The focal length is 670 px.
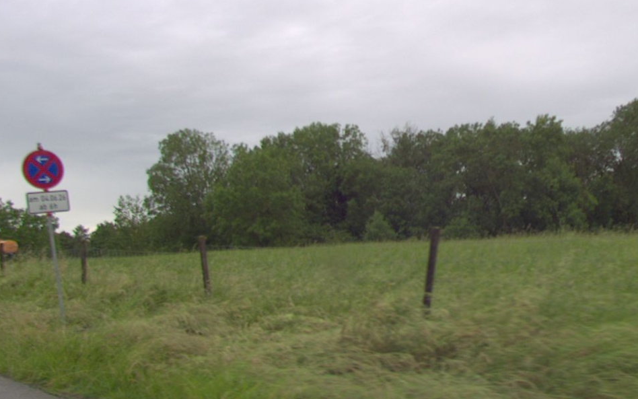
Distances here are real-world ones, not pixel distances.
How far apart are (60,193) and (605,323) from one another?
8403 millimetres

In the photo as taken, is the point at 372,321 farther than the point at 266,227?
No

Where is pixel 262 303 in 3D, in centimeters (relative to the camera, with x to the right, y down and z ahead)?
(-71, 131, 879)

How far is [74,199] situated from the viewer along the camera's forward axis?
36.0 feet

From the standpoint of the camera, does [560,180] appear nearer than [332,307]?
No

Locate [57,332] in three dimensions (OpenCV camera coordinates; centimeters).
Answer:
(-329, 165, 899)

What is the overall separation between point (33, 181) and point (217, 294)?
3.19 meters

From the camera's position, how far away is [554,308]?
5.55m

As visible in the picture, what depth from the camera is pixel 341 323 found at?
7.77m

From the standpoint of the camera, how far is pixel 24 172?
10.6m

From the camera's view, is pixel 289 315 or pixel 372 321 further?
pixel 289 315

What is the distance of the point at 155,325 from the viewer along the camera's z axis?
342 inches

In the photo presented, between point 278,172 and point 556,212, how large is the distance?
32768 mm

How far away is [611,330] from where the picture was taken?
553 cm

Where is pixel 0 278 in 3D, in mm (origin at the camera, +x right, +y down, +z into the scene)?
(-7265, 1784, 16493)

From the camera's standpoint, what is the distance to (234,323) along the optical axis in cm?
896

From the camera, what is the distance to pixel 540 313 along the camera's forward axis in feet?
18.3

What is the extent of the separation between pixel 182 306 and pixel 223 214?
211 ft

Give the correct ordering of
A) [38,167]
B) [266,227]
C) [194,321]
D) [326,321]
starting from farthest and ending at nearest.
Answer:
[266,227] > [38,167] > [194,321] > [326,321]

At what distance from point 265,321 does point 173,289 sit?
326cm

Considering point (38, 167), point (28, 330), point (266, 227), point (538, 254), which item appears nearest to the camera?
point (28, 330)

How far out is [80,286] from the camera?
1428 cm

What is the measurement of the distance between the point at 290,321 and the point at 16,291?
9.87 meters
